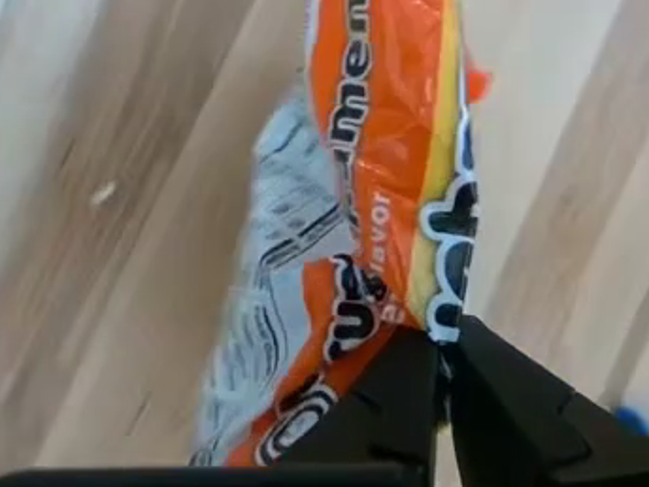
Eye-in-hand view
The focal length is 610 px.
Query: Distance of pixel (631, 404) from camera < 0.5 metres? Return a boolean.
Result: True
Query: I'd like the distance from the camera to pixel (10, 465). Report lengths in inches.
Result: The camera is 7.0 inches from pixel (10, 465).
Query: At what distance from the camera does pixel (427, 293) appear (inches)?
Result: It's 3.6 inches away.
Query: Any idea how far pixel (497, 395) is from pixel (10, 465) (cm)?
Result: It's about 15.7 centimetres.
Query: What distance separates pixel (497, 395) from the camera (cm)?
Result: 7.3 centimetres, roughly.
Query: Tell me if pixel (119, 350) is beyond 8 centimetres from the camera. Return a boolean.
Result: True
